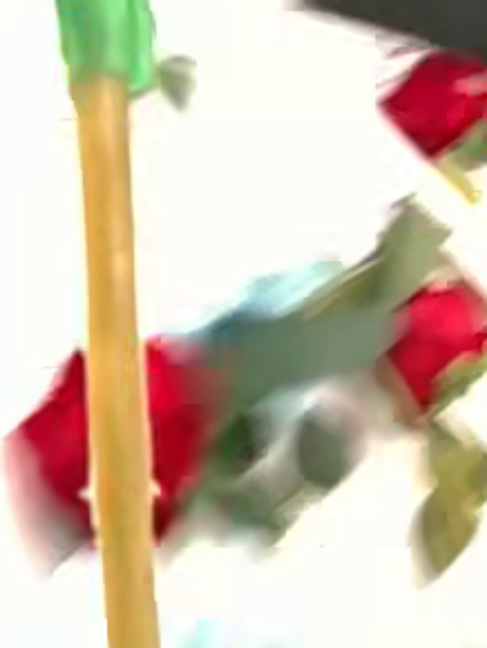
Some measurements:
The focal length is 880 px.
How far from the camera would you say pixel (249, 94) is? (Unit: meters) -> Roughly 0.652m from the viewpoint.
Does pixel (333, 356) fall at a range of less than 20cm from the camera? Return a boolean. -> False
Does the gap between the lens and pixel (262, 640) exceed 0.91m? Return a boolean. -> False
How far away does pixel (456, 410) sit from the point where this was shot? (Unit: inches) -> Depth: 22.3in.
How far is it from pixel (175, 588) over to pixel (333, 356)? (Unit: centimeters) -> approx 12.4cm
